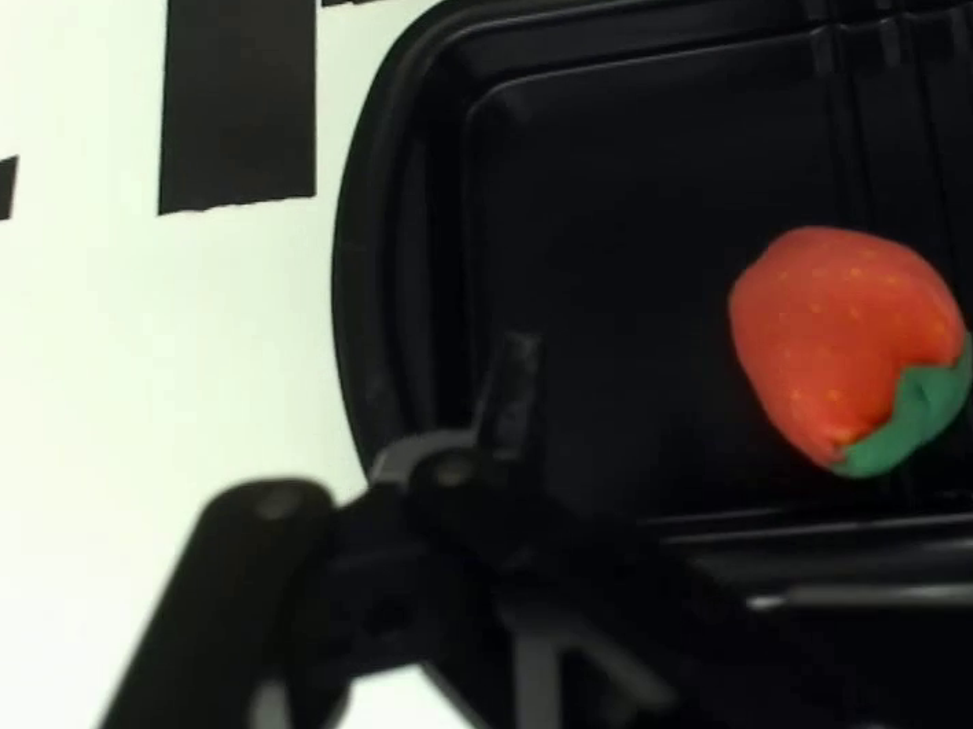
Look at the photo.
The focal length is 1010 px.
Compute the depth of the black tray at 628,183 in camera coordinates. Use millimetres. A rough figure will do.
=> 264 mm.
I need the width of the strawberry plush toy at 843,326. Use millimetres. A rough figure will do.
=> About 46 mm across.
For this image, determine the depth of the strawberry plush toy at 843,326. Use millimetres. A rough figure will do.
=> The depth is 202 mm.
